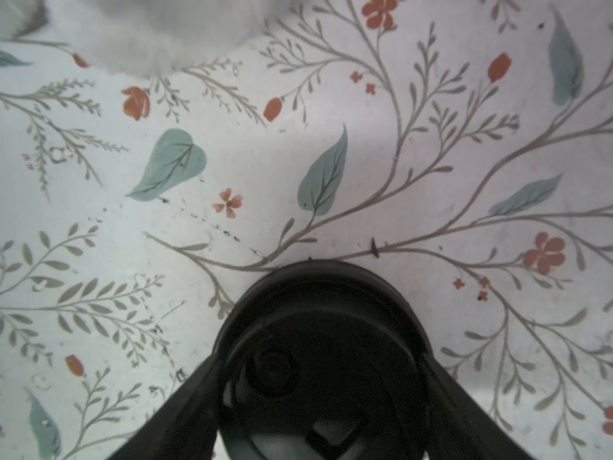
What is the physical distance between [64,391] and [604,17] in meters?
0.264

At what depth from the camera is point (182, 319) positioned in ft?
0.377

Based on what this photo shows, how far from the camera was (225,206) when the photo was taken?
0.109 m

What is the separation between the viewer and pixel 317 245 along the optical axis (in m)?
0.107

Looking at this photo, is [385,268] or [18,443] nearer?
[385,268]

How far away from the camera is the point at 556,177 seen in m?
0.095

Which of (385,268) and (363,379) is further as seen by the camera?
(385,268)

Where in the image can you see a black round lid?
(319, 339)

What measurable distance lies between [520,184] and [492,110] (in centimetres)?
2.9

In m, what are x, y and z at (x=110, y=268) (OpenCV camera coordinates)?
(-0.084, 0.015, 0.115)

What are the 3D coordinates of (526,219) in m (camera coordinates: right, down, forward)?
(0.088, -0.004, 0.098)

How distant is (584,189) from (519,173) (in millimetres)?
26

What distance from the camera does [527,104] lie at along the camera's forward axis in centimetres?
9.4

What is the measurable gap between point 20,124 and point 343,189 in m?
0.134

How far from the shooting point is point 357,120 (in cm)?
10.0

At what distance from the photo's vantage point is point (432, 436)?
0.271 feet

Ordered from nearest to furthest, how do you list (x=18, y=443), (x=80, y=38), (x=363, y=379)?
1. (x=363, y=379)
2. (x=80, y=38)
3. (x=18, y=443)

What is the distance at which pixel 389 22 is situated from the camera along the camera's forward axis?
94mm
